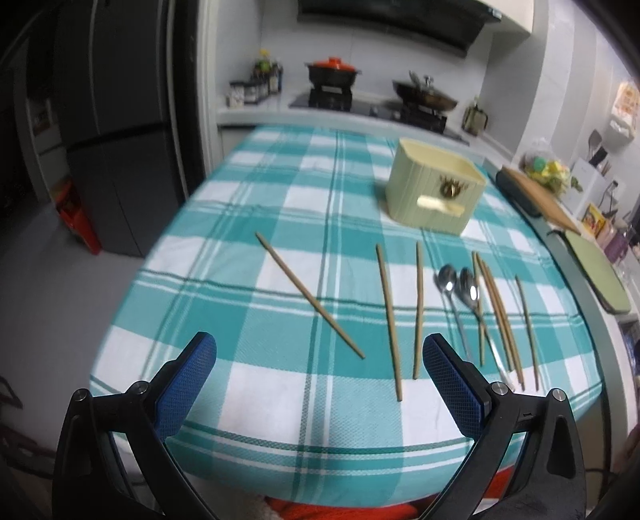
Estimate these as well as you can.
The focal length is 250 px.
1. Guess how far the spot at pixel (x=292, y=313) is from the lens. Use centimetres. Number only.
28.0
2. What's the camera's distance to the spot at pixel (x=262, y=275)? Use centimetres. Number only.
31.5
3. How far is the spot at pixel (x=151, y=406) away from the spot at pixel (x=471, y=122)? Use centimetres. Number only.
155.4
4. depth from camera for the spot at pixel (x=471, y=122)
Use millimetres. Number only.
1004
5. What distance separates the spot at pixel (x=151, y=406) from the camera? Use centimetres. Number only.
5.5
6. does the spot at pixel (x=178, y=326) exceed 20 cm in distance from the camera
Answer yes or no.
yes
